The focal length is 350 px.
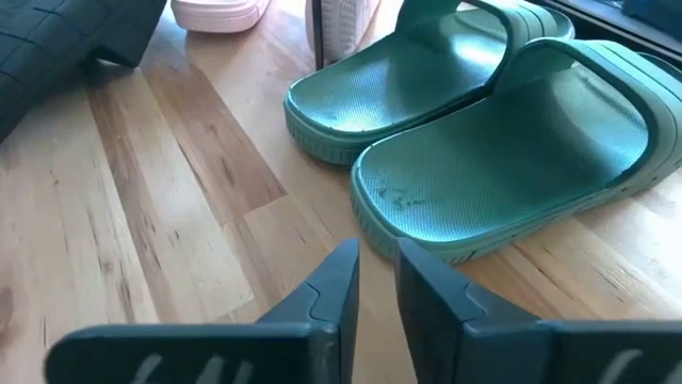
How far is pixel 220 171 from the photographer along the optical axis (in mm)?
225

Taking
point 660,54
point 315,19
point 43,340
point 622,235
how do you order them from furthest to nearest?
point 660,54, point 315,19, point 622,235, point 43,340

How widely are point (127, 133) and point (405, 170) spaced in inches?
7.88

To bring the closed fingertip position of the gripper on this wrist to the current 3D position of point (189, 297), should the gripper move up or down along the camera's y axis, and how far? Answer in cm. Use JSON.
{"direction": "down", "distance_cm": 3.3}

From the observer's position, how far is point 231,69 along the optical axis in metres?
0.298

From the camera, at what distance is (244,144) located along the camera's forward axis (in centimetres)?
24.1

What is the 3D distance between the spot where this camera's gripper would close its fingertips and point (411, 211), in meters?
0.070

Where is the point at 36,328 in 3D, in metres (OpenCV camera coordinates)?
(-0.147, 0.063, 0.162)

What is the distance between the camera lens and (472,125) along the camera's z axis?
8.51 inches

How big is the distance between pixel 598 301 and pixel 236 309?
0.183 m

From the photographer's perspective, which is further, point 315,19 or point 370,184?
point 315,19

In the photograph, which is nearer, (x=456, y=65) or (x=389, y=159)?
(x=389, y=159)

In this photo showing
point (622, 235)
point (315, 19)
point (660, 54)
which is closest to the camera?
point (622, 235)

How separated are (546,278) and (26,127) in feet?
1.173

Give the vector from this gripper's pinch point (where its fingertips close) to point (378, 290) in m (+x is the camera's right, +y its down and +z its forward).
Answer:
(0.005, 0.031, 0.067)

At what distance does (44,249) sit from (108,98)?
0.447 ft

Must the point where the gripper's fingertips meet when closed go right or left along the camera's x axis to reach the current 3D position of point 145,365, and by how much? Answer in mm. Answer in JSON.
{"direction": "left", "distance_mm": 32}

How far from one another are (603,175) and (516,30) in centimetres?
10.1

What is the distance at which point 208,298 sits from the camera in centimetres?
17.3

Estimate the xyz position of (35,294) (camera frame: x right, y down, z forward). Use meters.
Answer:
(-0.157, 0.051, 0.172)

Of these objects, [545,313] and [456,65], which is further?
[456,65]

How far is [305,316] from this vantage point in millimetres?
60

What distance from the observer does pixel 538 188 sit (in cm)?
18.7

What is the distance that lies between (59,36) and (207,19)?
115mm

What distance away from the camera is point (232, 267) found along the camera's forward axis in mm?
183

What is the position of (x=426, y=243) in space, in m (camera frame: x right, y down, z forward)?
(0.037, 0.023, 0.162)

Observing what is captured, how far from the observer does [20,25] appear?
0.222m
